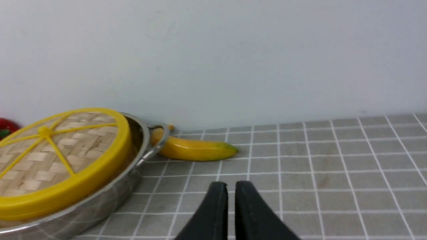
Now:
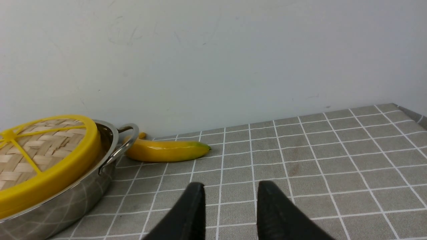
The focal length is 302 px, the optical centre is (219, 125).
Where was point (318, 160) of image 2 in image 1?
[348, 172]
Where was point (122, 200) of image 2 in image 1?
[149, 199]
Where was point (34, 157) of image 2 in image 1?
[68, 157]
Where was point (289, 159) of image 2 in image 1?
[318, 169]
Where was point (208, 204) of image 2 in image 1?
[231, 212]
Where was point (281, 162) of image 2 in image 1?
[310, 171]
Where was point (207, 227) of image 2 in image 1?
[230, 236]
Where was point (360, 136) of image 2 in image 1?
[394, 149]
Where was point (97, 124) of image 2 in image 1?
[128, 119]
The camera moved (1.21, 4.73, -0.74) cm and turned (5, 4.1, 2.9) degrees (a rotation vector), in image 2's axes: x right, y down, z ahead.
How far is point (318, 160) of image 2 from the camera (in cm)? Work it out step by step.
In image 1: (348, 172)
Lens distortion: small
Without the rotation = (348, 172) rotated by (-5, -4.1, -2.9) degrees = (328, 192)
Shift in y = 192 - 160 = 32 px
Pixels from centre = 192 - 125 = 67 px
Depth = (focal length * move down - pixels from centre * move ahead) / shift = (302 * 4.73 - 67 * (-0.74)) / 32 = (1428.46 - (-49.58)) / 32 = 1478.04 / 32 = 46.2 cm
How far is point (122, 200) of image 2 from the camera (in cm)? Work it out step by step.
In image 1: (149, 199)
Lens distortion: small
Without the rotation = (149, 199) rotated by (-5, -4.1, -2.9) degrees = (128, 234)
Shift in y = 234 - 200 = 34 px
Pixels from centre = 234 - 125 = 109 px
Depth = (focal length * move down - pixels from centre * move ahead) / shift = (302 * 4.73 - 109 * (-0.74)) / 34 = (1428.46 - (-80.66)) / 34 = 1509.12 / 34 = 44.4 cm
